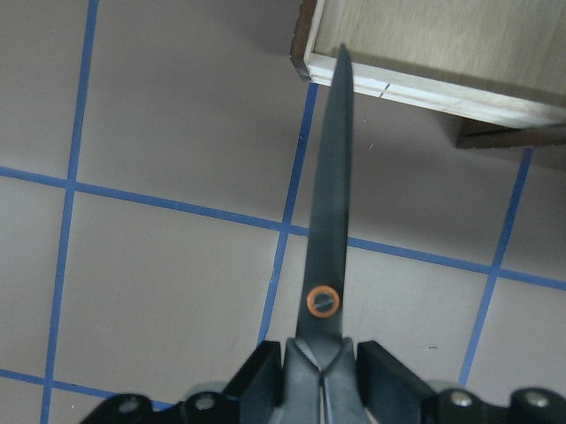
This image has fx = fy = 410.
[request] Give an estimate of the distance between pixel (52, 274) and pixel (355, 33).
1) 41.3 cm
2) 28.3 cm
3) 60.4 cm
[reply] 1
[request] Taking 18 cm as the threshold, is pixel (240, 68) beyond it from the camera?
1) No
2) Yes
[reply] 2
[request] depth of pixel (150, 324)
1) 73.5 cm
2) 47.3 cm
[reply] 2
[request] distance camera pixel (355, 33)
1) 28.8 cm
2) 16.7 cm
[reply] 1
